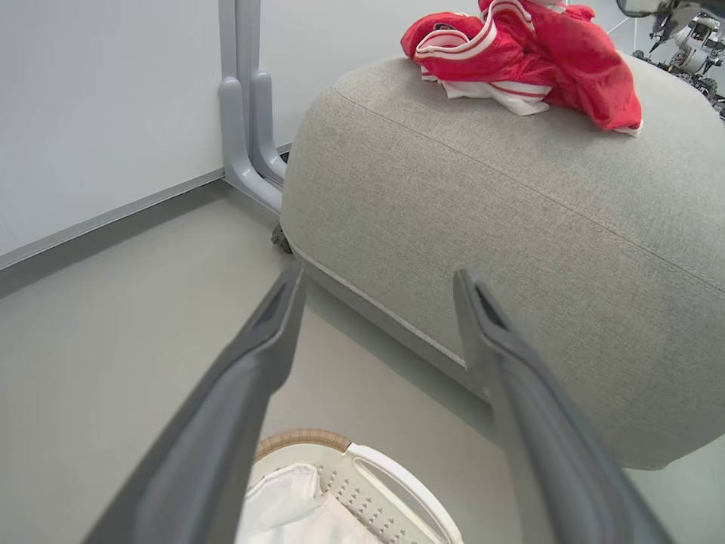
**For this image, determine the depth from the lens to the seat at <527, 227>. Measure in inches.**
13.3 in, roughly.

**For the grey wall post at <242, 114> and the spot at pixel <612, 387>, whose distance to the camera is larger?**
I'd go with the grey wall post at <242, 114>.

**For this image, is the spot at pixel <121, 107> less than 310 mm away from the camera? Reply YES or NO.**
NO

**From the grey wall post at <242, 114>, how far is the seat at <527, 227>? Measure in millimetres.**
That's roughly 526 mm.

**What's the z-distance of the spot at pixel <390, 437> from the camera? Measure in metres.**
0.481 m or so.

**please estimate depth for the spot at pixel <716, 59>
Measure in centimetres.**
Looks like 219.3 cm.

